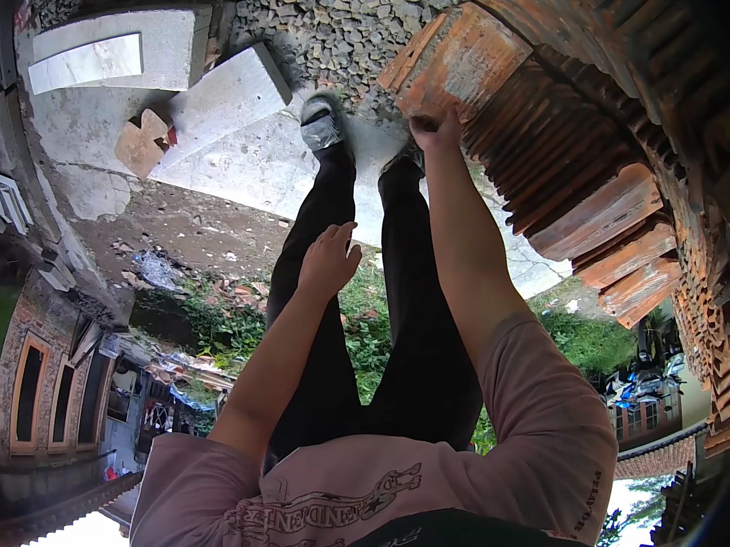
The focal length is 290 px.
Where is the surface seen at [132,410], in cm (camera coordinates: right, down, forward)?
(-459.3, 279.5, 374.7)

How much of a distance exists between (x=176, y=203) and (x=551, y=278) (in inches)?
77.90

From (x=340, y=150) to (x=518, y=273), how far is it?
116.2 cm

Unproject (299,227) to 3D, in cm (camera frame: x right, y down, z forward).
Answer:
(-15.0, -10.7, 64.2)

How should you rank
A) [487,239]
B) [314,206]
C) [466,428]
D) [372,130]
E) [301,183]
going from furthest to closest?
[301,183] > [372,130] > [314,206] > [466,428] > [487,239]

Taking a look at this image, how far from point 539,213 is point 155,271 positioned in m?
1.93

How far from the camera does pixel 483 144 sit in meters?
0.56

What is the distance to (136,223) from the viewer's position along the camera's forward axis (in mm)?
1108

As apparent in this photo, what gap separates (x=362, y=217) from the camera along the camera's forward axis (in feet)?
3.59

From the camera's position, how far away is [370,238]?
1177 millimetres

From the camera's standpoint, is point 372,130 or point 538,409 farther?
point 372,130

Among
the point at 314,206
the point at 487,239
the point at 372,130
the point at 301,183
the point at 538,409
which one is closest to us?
the point at 538,409

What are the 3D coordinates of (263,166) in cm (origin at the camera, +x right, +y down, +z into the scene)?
(-33.9, -36.6, 87.1)

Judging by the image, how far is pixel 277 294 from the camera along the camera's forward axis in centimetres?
51.6

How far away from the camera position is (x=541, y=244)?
467 millimetres

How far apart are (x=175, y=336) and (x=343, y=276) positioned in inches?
74.11

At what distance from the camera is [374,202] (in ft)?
3.32

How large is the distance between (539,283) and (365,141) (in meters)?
1.30

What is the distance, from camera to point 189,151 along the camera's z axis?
0.70 meters

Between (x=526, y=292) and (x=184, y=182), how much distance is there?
186.4cm

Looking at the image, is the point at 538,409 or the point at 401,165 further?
the point at 401,165

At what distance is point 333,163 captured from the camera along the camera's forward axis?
0.72m
